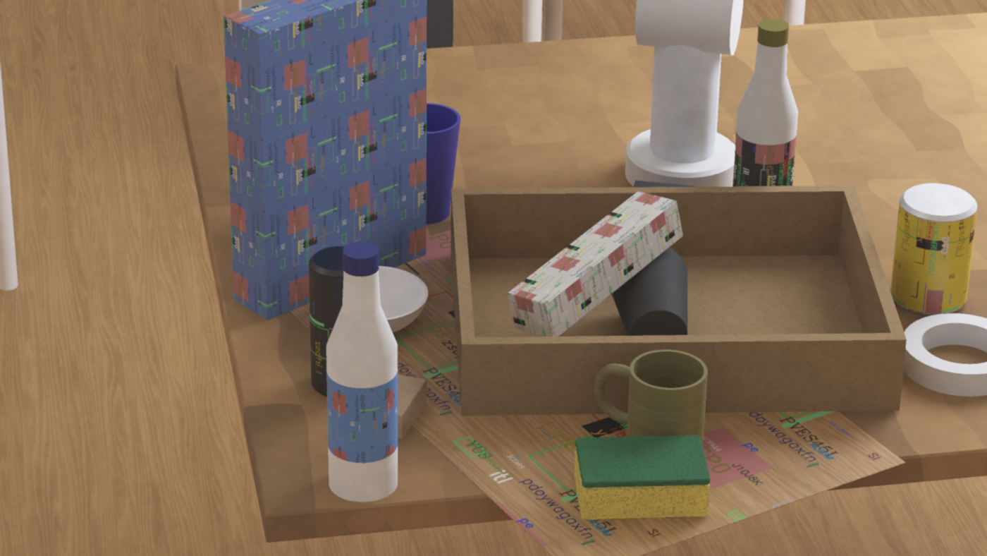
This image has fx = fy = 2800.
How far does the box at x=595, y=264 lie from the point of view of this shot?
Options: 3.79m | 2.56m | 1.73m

2.56m

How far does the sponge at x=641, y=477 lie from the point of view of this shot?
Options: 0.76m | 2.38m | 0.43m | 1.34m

2.38m

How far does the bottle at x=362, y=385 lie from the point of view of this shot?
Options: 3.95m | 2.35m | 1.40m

2.35m

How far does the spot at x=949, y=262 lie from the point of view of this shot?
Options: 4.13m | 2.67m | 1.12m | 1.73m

2.67m

